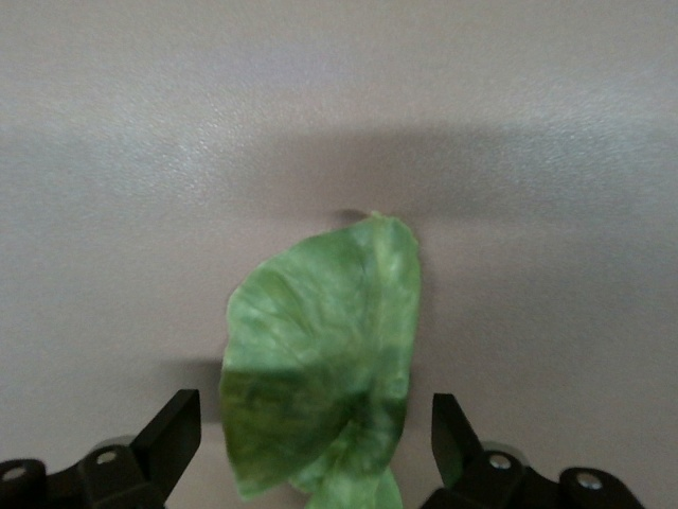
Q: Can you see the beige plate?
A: no
